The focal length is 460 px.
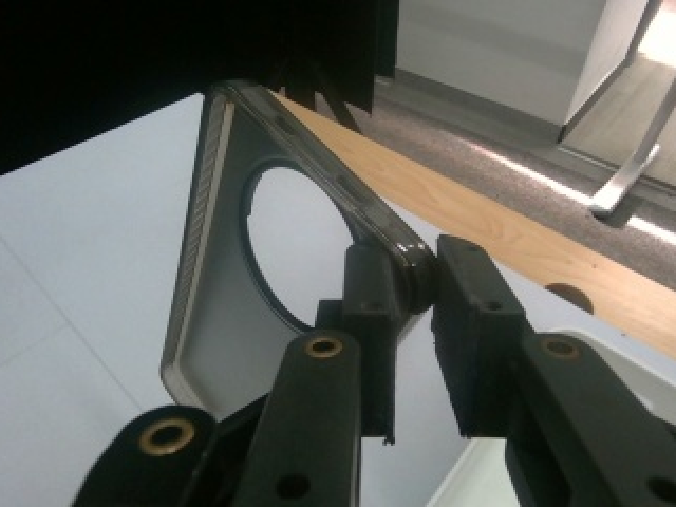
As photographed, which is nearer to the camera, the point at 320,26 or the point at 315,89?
the point at 320,26

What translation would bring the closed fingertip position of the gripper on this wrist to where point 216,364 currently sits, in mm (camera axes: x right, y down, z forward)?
(-66, 39, 80)

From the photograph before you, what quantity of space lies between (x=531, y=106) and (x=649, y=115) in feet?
1.983

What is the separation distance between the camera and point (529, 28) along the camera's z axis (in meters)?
1.512

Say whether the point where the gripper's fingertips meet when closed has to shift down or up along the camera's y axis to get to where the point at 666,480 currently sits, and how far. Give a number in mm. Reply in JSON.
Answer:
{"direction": "down", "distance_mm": 16}

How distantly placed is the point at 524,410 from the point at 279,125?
90 mm

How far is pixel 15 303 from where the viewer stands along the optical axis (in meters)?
0.414

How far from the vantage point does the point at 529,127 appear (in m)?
1.720

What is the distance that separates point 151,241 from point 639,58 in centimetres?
261.9

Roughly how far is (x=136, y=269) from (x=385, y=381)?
408 millimetres

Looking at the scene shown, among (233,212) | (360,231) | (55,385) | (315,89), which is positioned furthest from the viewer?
(315,89)

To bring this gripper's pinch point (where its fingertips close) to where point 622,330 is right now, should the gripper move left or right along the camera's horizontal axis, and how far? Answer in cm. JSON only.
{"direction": "right", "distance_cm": 23.7}

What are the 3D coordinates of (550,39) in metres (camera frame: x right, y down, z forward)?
(0.716, -0.722, 1.491)

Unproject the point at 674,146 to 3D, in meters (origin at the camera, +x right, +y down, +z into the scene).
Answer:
(1.285, -0.407, 1.653)

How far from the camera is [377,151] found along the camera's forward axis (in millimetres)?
595

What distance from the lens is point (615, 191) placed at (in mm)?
1437

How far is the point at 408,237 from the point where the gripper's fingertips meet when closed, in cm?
1.2

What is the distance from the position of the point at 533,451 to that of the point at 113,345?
38.1 centimetres

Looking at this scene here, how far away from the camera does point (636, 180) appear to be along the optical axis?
149.9cm

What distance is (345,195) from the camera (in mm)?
109

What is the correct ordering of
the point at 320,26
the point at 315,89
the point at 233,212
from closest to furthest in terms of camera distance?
1. the point at 233,212
2. the point at 320,26
3. the point at 315,89

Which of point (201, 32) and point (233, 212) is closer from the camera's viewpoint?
point (233, 212)

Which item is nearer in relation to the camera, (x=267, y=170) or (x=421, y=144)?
(x=267, y=170)

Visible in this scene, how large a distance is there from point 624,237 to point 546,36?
0.719 metres

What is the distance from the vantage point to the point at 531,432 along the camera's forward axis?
6.6cm

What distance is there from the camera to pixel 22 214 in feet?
1.622

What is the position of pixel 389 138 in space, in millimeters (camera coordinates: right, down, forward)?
(201, -440, 1746)
